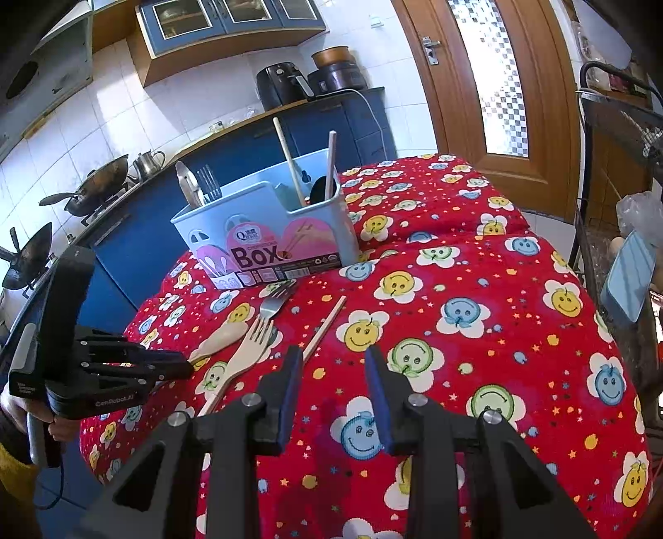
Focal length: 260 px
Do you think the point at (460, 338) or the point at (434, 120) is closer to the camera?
The point at (460, 338)
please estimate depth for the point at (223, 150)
72.1 centimetres
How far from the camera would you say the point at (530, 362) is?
11.5 centimetres
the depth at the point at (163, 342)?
26.0 centimetres
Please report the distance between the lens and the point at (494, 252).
19.2 centimetres
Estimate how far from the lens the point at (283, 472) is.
11.9 centimetres
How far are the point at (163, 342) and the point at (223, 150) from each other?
72.6 centimetres
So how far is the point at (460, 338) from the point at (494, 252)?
9.9 centimetres
